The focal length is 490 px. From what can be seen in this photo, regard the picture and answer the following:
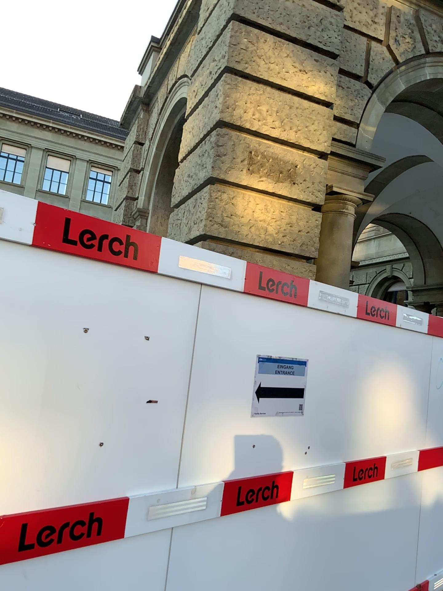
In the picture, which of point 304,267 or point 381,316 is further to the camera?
point 304,267

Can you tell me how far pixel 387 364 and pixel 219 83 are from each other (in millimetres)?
2880

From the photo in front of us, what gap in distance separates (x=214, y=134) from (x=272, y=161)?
0.58 metres

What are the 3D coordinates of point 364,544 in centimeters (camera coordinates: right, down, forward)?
(91, 161, 310)

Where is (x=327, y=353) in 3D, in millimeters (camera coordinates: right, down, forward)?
(609, 365, 2793)

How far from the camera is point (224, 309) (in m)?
2.21

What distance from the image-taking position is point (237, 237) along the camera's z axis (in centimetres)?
430

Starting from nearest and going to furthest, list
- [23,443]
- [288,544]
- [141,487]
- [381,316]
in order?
1. [23,443]
2. [141,487]
3. [288,544]
4. [381,316]

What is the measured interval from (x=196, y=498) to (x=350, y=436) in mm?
1258

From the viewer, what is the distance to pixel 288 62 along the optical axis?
462 cm

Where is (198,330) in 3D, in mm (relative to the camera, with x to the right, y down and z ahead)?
(-96, 176, 2109)

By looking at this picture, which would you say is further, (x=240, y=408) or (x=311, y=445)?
(x=311, y=445)

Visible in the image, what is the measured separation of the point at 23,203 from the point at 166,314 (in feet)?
2.32

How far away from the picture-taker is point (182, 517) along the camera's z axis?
80.5 inches

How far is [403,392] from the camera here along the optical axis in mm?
3449

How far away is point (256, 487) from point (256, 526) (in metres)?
0.20

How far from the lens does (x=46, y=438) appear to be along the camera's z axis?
164cm

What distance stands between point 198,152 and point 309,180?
108 cm

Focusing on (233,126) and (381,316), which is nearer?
(381,316)

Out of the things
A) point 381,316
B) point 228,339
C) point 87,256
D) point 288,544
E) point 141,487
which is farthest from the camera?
point 381,316

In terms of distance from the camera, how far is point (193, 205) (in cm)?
446

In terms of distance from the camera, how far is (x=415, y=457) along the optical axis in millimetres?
3600

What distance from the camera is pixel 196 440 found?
2.12 metres
